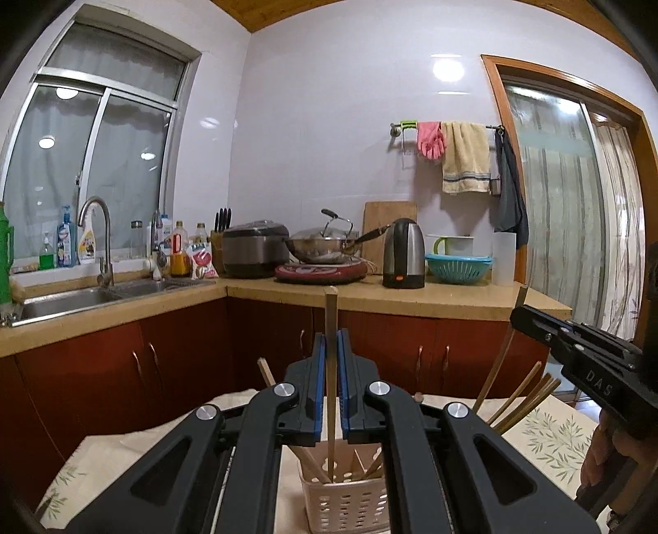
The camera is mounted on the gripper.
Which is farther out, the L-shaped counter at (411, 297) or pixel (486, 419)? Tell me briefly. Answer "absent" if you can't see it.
Looks like the L-shaped counter at (411, 297).
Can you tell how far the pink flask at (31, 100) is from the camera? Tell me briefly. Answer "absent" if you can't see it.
absent
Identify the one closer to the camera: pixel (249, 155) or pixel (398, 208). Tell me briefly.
I'd say pixel (398, 208).
